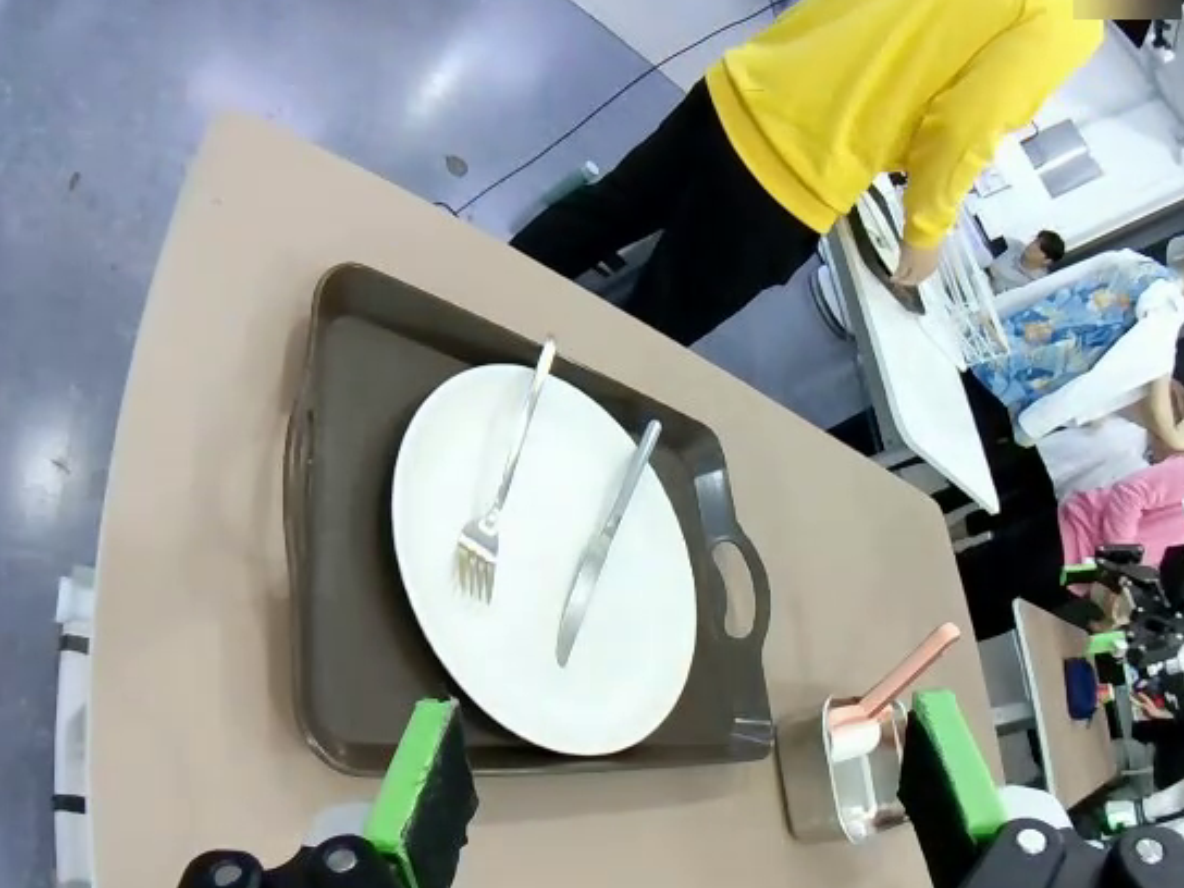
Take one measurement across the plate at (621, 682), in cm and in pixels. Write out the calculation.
Real size ~ 25.2 cm
Edge pixels: (458, 375), (628, 744)
Apparent size = sqrt((628 - 458)**2 + (744 - 375)**2) = 406 px
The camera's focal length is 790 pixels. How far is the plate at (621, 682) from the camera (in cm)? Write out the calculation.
Depth = focal length * real size / apparent size = 790 * 25.2 / 406 = 49.0 cm
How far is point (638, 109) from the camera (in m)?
2.944
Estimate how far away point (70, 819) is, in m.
0.759
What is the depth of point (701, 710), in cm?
57.6
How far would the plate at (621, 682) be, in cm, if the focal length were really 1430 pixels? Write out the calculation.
Depth = focal length * real size / apparent size = 1430 * 25.2 / 406 = 88.8 cm
